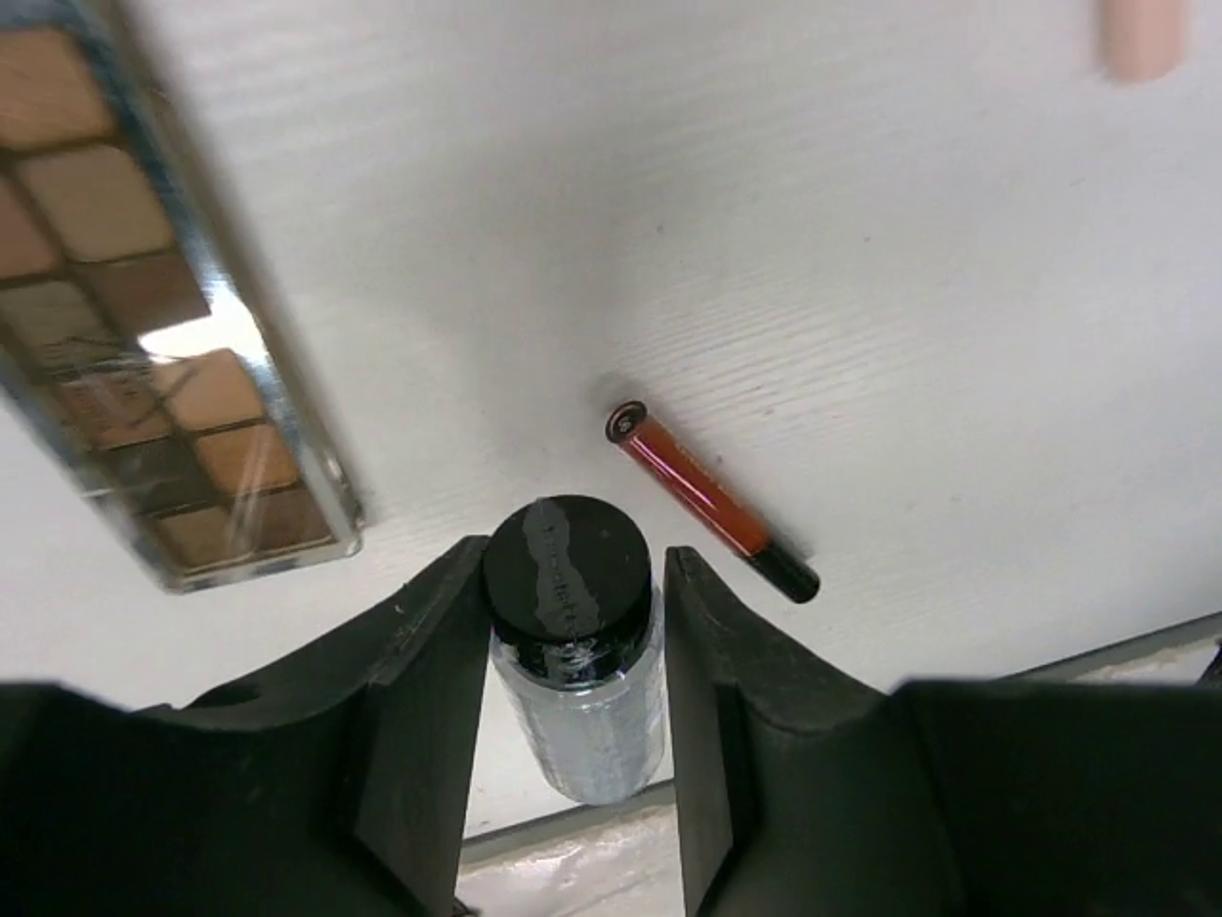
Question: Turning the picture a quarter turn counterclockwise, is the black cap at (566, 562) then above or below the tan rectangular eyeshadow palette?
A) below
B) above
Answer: B)

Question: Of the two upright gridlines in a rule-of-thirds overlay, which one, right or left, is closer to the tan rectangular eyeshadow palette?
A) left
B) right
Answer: A)

